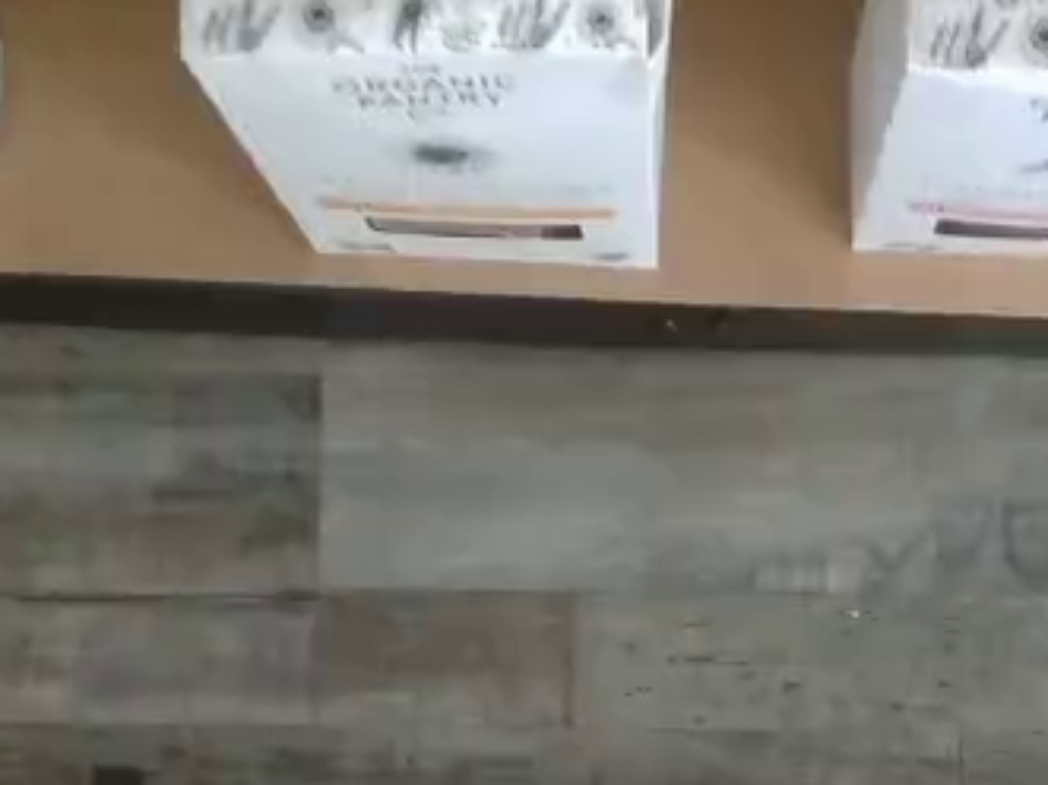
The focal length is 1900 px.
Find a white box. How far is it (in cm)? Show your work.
Pixel: (432, 52)
Endpoints: (194, 71), (666, 71)
Size in the image = 666 − 194 = 472 px
Physical size ≈ 12.2 cm
Depth = focal length × physical size / size in the image = 1900 × 12.2 / 472 = 49.1 cm
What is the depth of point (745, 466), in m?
0.74
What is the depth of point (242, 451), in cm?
73.4
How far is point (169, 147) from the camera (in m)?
0.67
